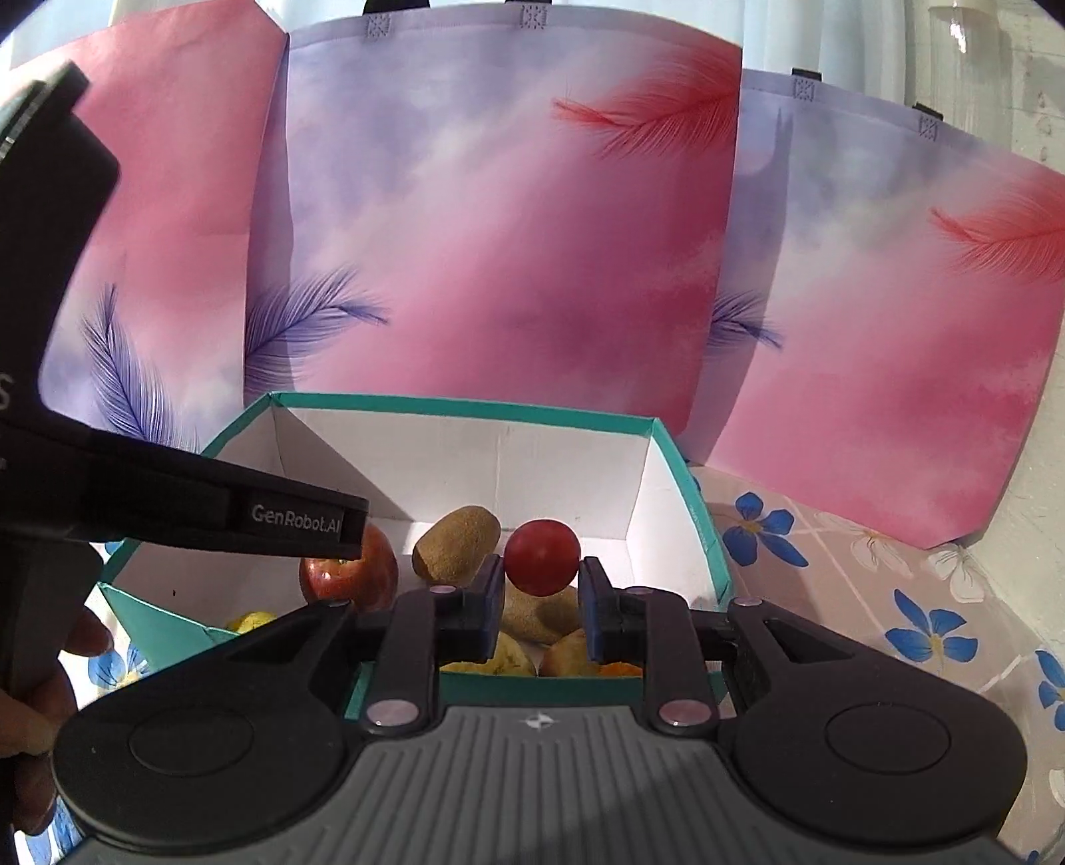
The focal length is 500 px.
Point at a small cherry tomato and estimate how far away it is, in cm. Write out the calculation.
Pixel: (541, 553)
Endpoints: (532, 595), (550, 519)
Apparent size = sqrt((550 - 532)^2 + (595 - 519)^2) = 78 px
Real size: about 2.1 cm
Depth = focal length * real size / apparent size = 500 * 2.1 / 78 = 13.5 cm
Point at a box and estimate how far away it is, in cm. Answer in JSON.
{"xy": [612, 476], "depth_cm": 35.3}
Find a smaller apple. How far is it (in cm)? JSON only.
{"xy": [367, 581], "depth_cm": 27.3}
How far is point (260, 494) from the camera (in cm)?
9.8
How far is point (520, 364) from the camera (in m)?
0.381
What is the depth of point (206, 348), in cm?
34.1
